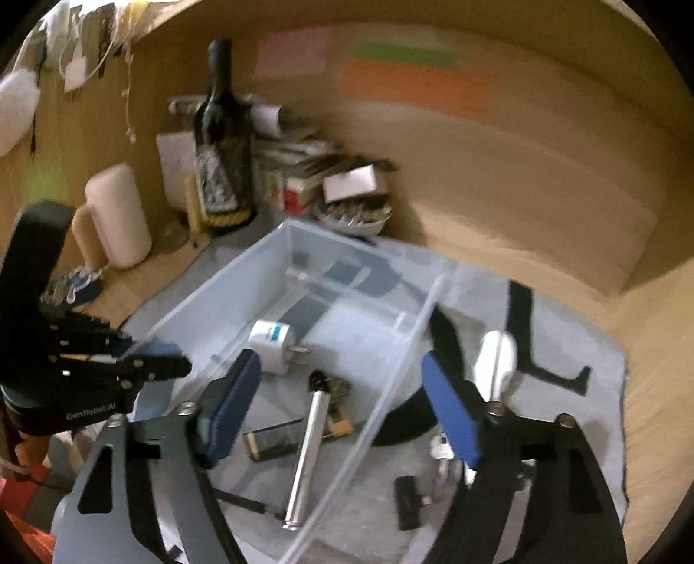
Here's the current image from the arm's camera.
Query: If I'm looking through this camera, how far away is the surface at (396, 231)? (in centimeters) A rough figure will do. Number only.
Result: 42
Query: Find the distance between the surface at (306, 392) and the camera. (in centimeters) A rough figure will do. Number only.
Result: 21
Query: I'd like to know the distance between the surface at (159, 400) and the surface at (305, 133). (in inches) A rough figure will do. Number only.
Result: 15
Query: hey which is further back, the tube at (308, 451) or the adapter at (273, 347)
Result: adapter
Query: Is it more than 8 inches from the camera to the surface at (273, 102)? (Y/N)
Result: Y.
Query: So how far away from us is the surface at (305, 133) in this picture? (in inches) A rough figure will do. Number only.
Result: 14
